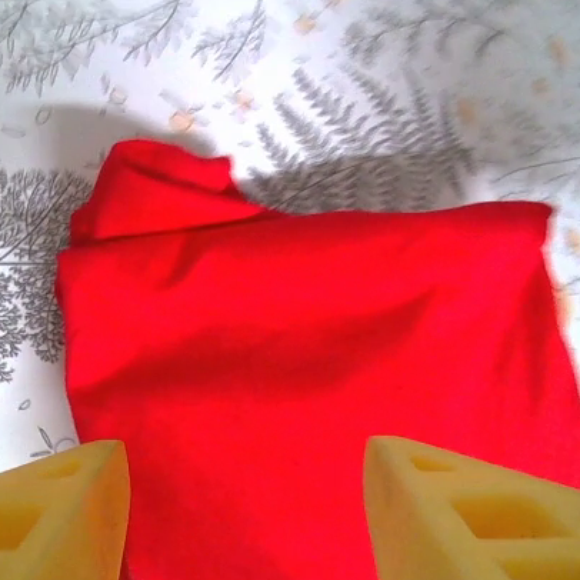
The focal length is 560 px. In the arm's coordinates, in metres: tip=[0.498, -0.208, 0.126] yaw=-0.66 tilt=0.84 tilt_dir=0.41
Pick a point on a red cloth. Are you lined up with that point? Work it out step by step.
Red cloth: pixel (246, 340)
Where the gripper would land if it went straight down: (94, 436)
Gap right in the image ~ 0.044 m
Gap up in the image ~ 0.032 m
Image right, in the arm's axes = (cos(yaw), sin(yaw)) = (cos(-0.66), sin(-0.66)) = (0.790, -0.613)
Image up, in the arm's axes = (-sin(yaw), cos(yaw)) = (0.613, 0.790)
Move = gap right * image right + gap up * image up = 0.044 * (0.790, -0.613) + 0.032 * (0.613, 0.790) = (0.054, -0.002) m
Target = tip + move = (0.498, -0.208) + (0.054, -0.002) = (0.552, -0.210) m
Length of the move = sqrt(0.054**2 + (-0.002)**2) = 0.054 m
Lined up (within 0.02 m)? 0.054 >= 0.02, so no
